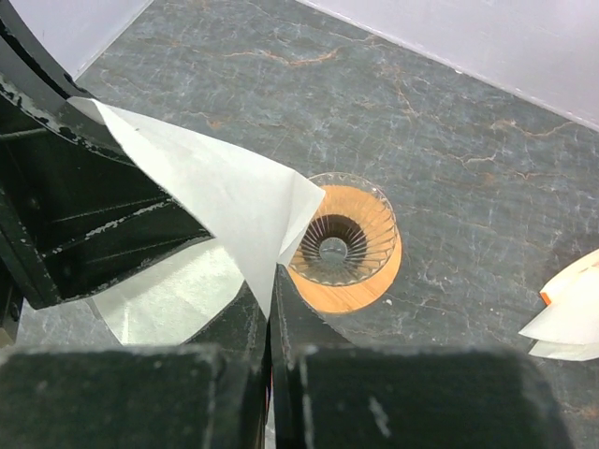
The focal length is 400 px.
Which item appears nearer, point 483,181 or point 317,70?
point 483,181

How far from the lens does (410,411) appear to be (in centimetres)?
3.2

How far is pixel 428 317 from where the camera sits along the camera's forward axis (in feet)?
1.593

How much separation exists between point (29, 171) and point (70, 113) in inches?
0.88

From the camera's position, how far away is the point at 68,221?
132 millimetres

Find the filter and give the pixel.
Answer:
[226,201]

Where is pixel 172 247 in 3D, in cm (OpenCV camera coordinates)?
(-4.9, 0.9, 15.4)

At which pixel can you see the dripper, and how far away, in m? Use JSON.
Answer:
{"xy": [345, 244], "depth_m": 0.385}

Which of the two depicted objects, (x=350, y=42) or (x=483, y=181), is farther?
(x=350, y=42)

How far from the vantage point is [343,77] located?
613 mm

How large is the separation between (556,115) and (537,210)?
0.148 metres

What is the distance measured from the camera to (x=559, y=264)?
500mm

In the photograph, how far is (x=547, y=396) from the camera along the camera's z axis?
33mm

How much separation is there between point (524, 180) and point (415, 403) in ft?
1.922

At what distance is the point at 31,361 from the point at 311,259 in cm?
33.5

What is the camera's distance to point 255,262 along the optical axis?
0.126 metres

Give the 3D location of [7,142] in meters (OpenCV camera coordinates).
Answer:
(-0.082, -0.023, 0.108)

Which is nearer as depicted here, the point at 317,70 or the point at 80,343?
the point at 80,343

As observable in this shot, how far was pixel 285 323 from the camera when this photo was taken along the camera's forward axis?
0.090 metres
